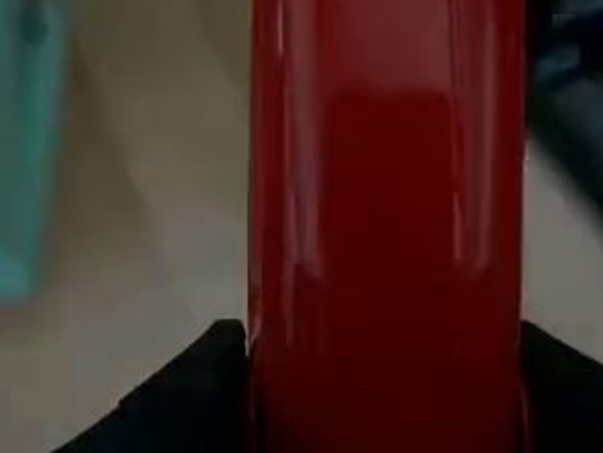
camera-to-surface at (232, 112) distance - 23.1cm
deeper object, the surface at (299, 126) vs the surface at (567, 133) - The surface at (567, 133)
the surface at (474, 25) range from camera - 7.6cm
